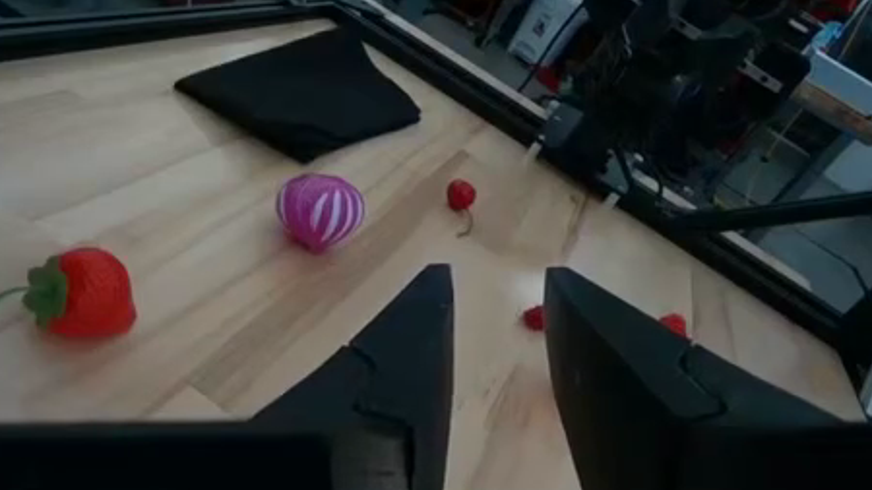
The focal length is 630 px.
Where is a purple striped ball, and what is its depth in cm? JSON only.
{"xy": [318, 204], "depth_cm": 37.9}
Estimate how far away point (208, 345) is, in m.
0.306
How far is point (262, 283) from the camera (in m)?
0.359
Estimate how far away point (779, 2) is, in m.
0.515
